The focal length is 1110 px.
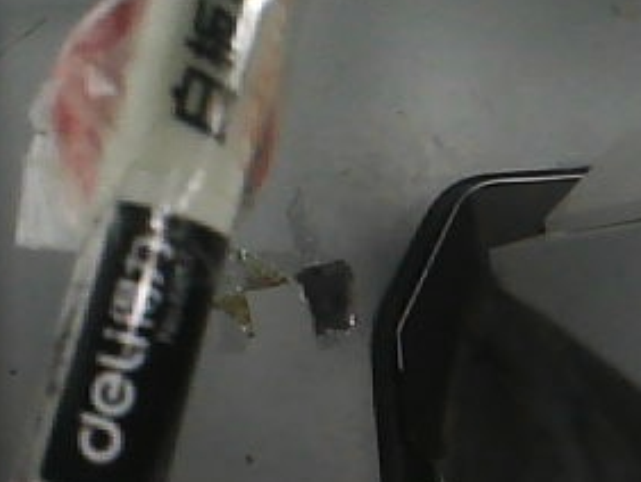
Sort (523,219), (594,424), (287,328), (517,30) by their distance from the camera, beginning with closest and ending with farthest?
(594,424) → (523,219) → (287,328) → (517,30)

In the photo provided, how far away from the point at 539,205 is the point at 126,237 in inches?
34.43

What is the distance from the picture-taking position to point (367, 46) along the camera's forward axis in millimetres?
1190

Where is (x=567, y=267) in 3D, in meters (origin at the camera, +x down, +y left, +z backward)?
(0.016, -0.164, -0.782)

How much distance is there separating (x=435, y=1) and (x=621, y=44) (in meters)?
0.196

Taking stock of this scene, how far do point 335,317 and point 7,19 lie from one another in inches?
18.12

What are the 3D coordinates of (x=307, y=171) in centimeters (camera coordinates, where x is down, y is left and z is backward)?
(-7.1, 1.3, -115.6)

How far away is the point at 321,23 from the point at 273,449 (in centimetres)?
44.8

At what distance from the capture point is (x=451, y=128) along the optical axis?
116.8cm

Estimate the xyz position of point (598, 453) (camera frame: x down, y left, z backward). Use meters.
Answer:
(0.016, -0.021, -0.093)

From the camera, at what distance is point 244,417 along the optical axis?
1.072m

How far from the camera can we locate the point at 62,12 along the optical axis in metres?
1.140

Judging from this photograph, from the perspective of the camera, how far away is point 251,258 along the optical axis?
111.3 cm

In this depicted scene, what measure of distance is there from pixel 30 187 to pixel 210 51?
3.3 centimetres

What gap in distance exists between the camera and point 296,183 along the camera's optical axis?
115.2cm

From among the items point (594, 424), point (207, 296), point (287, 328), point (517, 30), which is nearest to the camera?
point (594, 424)

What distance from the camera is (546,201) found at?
0.968m

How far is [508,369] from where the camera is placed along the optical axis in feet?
0.355

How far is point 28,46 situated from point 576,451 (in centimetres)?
110.7

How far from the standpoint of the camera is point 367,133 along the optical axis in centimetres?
116.7

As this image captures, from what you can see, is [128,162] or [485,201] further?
[485,201]

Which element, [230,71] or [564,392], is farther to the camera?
[230,71]

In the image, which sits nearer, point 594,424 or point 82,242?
point 594,424
